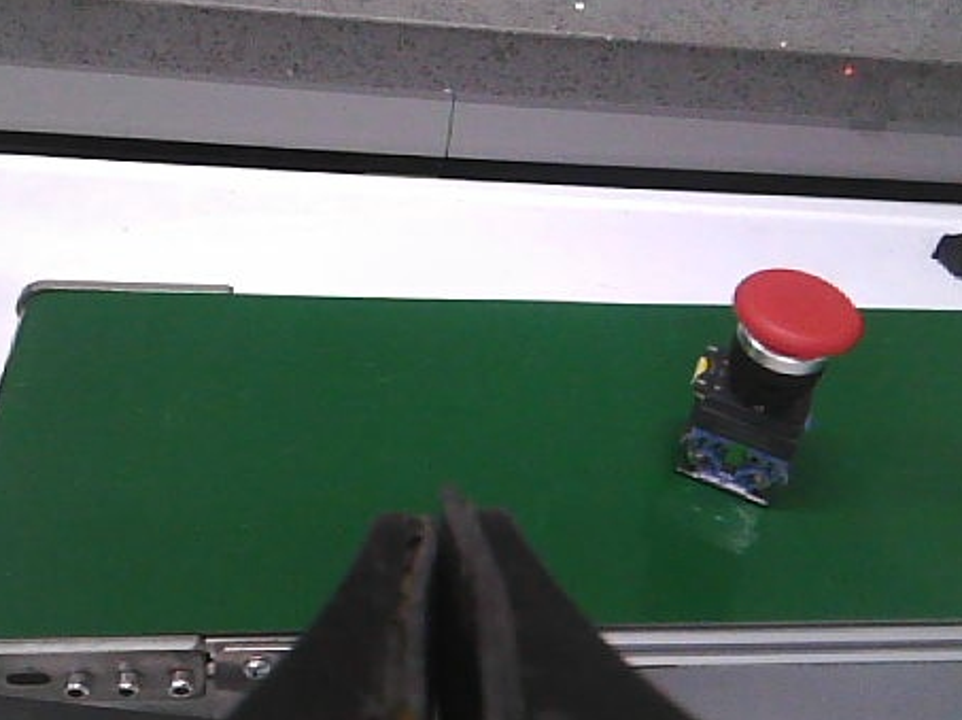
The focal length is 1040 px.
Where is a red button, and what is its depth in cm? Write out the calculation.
Location: (793, 313)
Opposite edges: (740, 287), (854, 344)
Span in the image = sqrt((854 - 740)^2 + (344 - 287)^2) = 127 px
Physical span ≈ 3.8 cm
Depth = focal length * physical span / span in the image = 1040 * 3.8 / 127 = 31.1 cm
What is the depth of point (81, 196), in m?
0.551
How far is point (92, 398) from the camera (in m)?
0.362
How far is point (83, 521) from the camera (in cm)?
32.4
